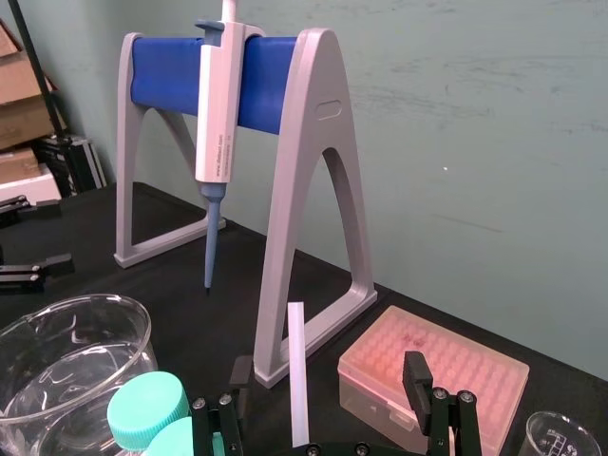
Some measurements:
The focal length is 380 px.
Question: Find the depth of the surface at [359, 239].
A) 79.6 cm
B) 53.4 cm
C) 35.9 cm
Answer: C

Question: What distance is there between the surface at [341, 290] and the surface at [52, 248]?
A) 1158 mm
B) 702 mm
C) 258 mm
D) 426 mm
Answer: D

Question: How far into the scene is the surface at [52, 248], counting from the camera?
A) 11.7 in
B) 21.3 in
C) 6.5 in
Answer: B

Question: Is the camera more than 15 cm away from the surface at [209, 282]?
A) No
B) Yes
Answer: B

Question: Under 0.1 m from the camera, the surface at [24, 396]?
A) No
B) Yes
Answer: A

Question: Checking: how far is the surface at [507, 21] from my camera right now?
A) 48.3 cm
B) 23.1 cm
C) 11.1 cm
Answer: A

